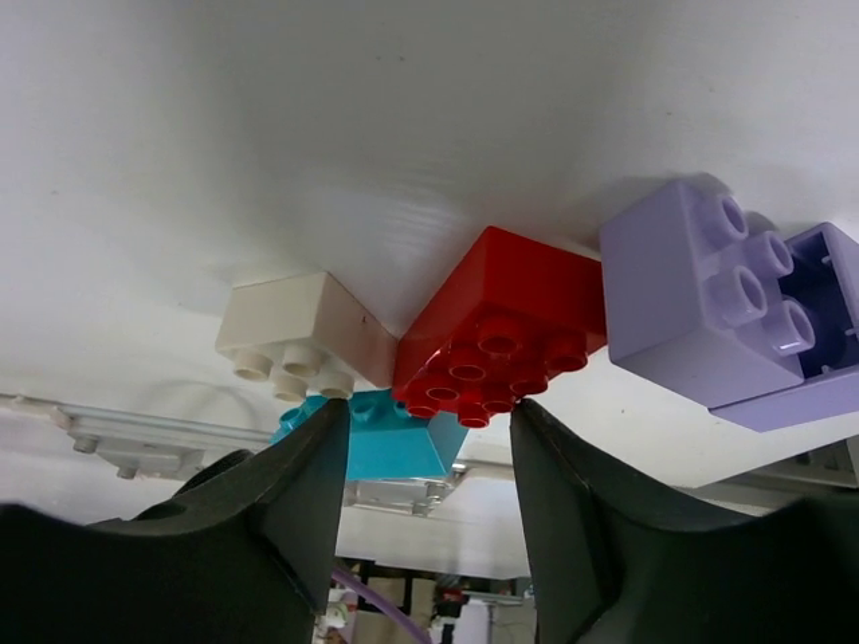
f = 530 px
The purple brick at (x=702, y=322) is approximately 1.5 inches in width.
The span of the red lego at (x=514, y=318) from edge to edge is 1.3 inches.
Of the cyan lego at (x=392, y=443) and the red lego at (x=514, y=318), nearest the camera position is the red lego.
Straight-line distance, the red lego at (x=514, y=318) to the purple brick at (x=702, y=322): 1.4 inches.
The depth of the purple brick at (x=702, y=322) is 3.2 inches.
